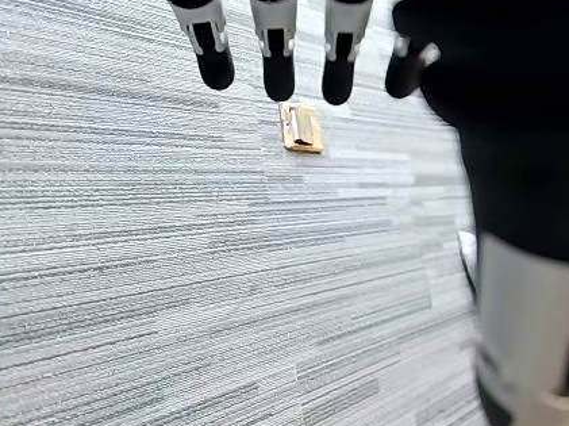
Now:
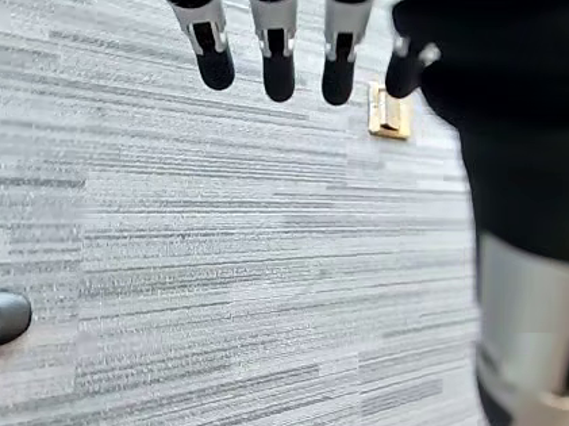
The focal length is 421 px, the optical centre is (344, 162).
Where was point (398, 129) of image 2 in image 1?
[311, 143]
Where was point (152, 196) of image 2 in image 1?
[62, 231]
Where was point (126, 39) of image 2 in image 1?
[22, 73]
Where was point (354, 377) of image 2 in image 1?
[294, 390]
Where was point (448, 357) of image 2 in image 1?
[382, 356]
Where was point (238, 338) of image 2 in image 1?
[169, 368]
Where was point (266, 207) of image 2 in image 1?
[189, 230]
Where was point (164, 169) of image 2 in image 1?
[74, 202]
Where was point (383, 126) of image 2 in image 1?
[297, 142]
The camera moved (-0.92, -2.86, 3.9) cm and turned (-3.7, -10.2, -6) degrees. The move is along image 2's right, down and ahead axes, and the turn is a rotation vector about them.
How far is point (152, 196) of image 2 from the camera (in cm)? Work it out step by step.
Same point in image 1: (62, 231)
Lens distortion: small
Corrected for the turn = (62, 231) rotated by (3.7, 10.2, 6) degrees = (158, 175)
Disparity in y = 175 - 196 = -21 px
Pixels from centre = 175 - 162 = 13 px
Depth = (focal length * move down - pixels from centre * move ahead) / disparity = (421 * (-2.86) - 13 * 3.9) / (-21) = (-1204.06 - 50.7) / (-21) = -1254.76 / (-21) = 59.8 cm
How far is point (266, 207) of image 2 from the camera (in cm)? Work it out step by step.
Same point in image 1: (189, 230)
Lens distortion: small
Corrected for the turn = (189, 230) rotated by (3.7, 10.2, 6) degrees = (266, 188)
Disparity in y = 188 - 207 = -19 px
Pixels from centre = 188 - 162 = 26 px
Depth = (focal length * move down - pixels from centre * move ahead) / disparity = (421 * (-2.86) - 26 * 3.9) / (-19) = (-1204.06 - 101.4) / (-19) = -1305.46 / (-19) = 68.7 cm
